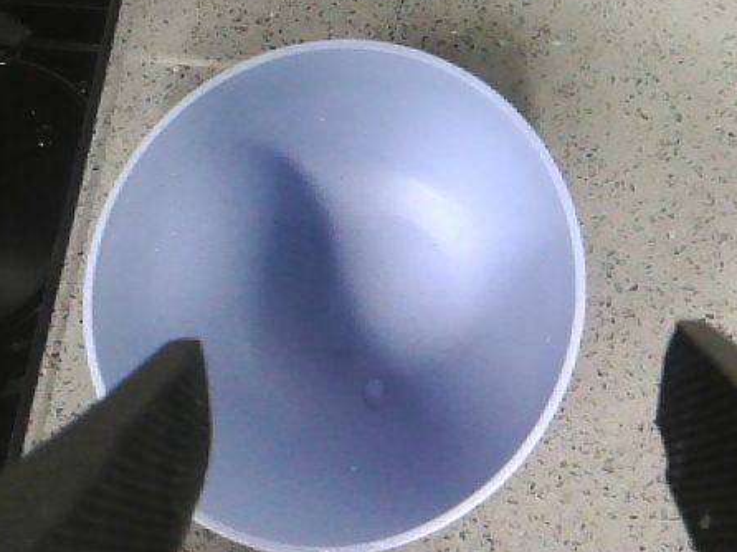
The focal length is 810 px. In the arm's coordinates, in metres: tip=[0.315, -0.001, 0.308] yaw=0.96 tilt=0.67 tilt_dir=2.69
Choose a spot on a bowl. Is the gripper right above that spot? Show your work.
Bowl: pixel (346, 218)
Going straight down, the gripper lands at: (498, 405)
Gap right in the image ≈ -0.056 m
Gap up in the image ≈ 0.069 m
Image right, in the arm's axes = (cos(yaw), sin(yaw)) = (cos(0.96), sin(0.96)) = (0.574, 0.819)
Image up, in the arm's axes = (-sin(yaw), cos(yaw)) = (-0.819, 0.574)
Move = gap right × image right + gap up × image up = -0.056 × (0.574, 0.819) + 0.069 × (-0.819, 0.574) = (-0.089, -0.006) m
Target = tip + move = (0.315, -0.001) + (-0.089, -0.006) = (0.226, -0.007) m
Distance to move = √((-0.089)² + (-0.006)²) = 0.089 m
Lined up (within 0.02 m)? 0.089 ≥ 0.02, so no
